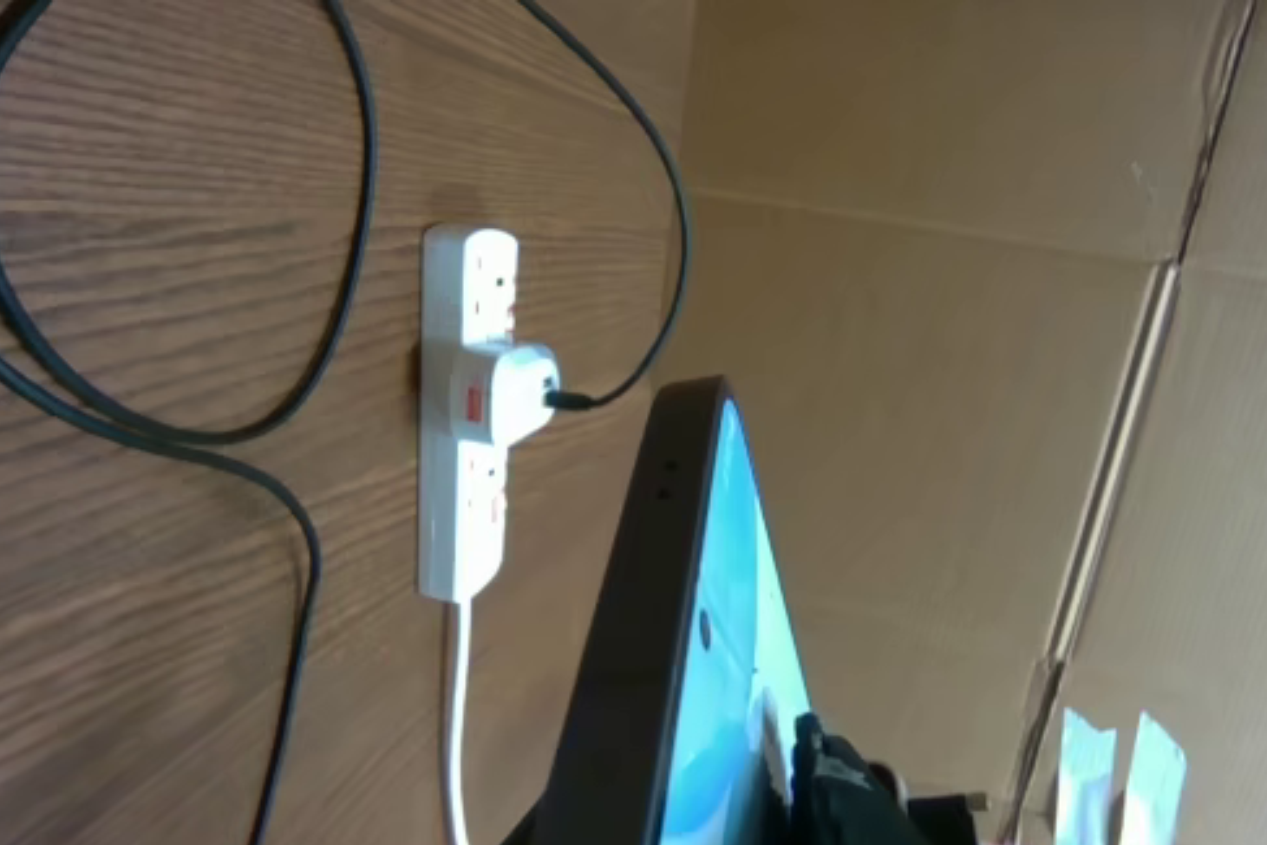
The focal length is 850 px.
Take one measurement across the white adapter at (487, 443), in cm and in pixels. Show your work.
True size ≈ 20.2 cm
Opposite edges: (486, 584), (491, 230)
Size in the image = √((491 - 486)² + (584 - 230)²) = 354 px
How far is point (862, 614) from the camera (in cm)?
83.8
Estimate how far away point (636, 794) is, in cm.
6.0
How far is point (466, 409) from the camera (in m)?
0.420
